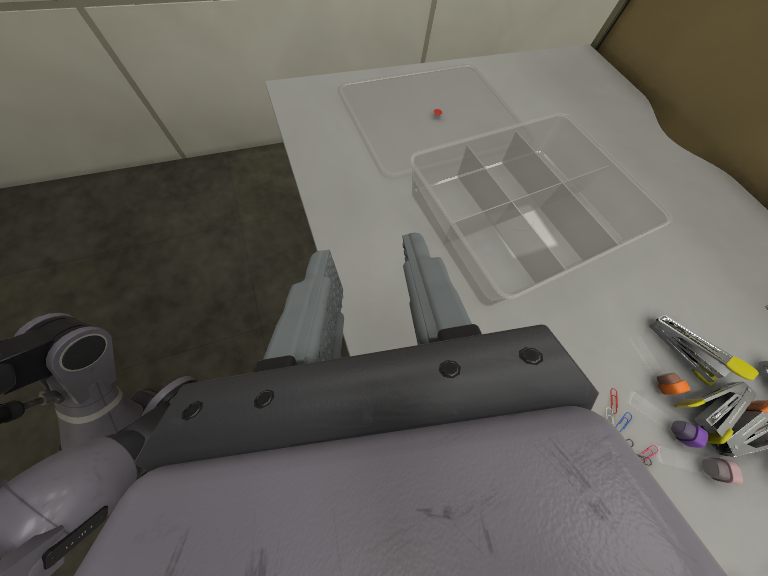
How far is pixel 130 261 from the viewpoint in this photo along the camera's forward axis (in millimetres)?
1090

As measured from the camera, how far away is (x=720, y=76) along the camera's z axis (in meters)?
0.455

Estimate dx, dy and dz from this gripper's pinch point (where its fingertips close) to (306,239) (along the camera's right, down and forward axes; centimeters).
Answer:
(-33.5, -20.1, 105.0)

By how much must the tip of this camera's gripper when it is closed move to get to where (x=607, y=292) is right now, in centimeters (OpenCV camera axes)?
(29.1, 1.9, 19.3)

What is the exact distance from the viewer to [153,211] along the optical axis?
46.86 inches

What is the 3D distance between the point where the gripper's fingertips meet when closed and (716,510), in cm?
40.8

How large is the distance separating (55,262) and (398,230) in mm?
1479

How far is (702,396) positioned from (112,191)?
188.5 cm

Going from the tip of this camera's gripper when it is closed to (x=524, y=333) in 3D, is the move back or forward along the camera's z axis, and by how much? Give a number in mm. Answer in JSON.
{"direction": "back", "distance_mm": 88}

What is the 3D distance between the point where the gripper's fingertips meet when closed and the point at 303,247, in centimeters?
110.0

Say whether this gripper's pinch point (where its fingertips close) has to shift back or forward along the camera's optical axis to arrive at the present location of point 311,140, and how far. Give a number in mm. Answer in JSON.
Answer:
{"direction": "forward", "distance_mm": 253}

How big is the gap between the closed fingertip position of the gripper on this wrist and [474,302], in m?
0.208

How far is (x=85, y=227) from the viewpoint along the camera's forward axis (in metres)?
1.131

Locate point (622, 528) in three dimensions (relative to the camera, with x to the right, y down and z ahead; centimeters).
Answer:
(3.1, 3.1, 3.6)

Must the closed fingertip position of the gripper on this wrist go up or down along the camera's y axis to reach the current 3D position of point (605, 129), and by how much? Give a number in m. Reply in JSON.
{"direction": "up", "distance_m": 0.267}

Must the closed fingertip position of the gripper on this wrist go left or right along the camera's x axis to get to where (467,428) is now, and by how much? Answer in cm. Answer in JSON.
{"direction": "right", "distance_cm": 2.3}

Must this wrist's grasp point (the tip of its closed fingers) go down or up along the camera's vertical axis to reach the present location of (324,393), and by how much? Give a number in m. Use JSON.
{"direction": "down", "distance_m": 0.037}

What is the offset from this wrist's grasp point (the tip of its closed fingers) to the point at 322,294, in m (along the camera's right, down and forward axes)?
(-0.018, 0.016, -0.040)

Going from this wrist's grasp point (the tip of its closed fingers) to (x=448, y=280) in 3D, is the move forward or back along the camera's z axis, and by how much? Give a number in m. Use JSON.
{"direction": "back", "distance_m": 0.049}

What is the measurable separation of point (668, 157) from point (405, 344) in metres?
0.569
